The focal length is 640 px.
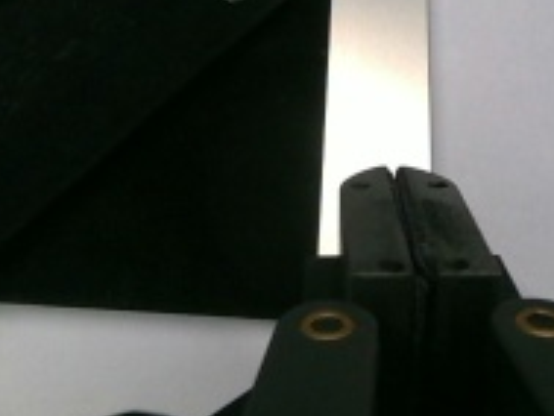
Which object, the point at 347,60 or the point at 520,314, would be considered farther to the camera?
the point at 347,60

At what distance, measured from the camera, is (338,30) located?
7.27 inches

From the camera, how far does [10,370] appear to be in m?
0.155

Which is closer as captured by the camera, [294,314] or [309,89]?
[294,314]

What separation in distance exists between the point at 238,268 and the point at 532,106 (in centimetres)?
9.6

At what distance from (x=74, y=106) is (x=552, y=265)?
0.423 ft

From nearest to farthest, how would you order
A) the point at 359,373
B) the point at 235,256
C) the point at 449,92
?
1. the point at 359,373
2. the point at 235,256
3. the point at 449,92

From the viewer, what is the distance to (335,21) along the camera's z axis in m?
0.186

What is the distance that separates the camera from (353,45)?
0.600ft

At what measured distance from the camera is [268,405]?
5.9cm

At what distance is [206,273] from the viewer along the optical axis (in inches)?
6.17

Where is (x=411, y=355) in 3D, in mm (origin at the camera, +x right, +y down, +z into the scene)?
(17, 18, 77)

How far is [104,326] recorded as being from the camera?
15.8cm

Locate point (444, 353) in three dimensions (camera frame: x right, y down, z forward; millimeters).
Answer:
(20, 17, 76)

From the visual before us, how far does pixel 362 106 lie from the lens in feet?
0.579

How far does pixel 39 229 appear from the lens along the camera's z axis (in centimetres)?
15.8

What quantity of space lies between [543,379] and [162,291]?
0.108m

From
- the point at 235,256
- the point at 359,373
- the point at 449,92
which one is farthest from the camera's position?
the point at 449,92

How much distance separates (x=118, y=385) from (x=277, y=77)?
0.288ft

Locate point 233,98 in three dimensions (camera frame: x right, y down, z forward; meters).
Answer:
(-0.011, -0.030, 0.173)

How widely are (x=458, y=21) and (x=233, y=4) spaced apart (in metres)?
0.068

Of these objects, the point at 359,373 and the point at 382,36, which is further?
the point at 382,36

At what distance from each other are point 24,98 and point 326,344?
0.124m
